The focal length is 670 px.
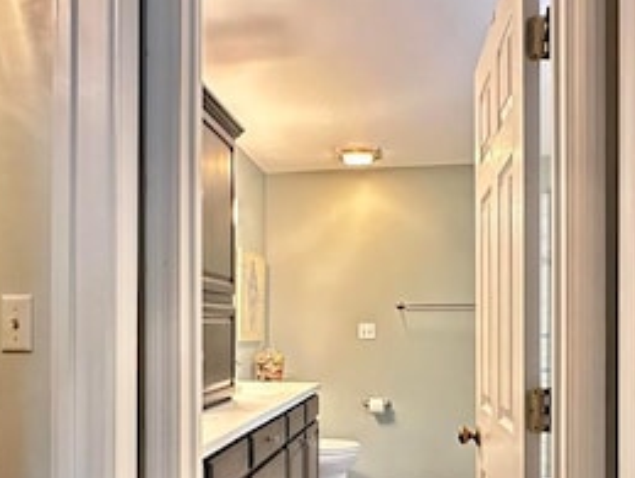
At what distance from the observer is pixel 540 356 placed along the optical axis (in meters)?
1.43

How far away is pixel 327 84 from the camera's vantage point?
11.7 ft

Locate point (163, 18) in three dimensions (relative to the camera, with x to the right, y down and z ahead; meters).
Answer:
(-0.30, -0.42, 1.39)

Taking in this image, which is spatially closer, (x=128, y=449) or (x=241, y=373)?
(x=128, y=449)

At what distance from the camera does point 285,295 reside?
5306mm

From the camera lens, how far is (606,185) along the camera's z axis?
1.20 m

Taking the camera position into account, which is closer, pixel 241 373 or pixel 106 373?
pixel 106 373

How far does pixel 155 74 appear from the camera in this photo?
1.38 metres

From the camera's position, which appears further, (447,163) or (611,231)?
(447,163)

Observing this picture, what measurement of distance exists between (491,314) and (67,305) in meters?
1.11

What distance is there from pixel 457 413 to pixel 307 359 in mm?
1223

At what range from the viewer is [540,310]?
1433 millimetres

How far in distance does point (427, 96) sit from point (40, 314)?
2826 mm

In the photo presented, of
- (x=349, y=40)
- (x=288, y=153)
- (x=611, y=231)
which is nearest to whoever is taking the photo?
(x=611, y=231)

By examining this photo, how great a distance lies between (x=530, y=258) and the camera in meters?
1.44

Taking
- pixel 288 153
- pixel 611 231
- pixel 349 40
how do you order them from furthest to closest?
pixel 288 153
pixel 349 40
pixel 611 231

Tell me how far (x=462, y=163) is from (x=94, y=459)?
430 cm

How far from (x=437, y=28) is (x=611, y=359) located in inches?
81.0

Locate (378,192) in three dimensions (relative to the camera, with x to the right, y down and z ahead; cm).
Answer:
(48, -32, 531)

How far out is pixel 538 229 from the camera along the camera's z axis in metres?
1.43

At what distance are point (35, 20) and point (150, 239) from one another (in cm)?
51

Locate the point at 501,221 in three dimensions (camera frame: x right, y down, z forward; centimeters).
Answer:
(47, -3, 172)

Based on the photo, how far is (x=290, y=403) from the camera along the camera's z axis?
10.2ft
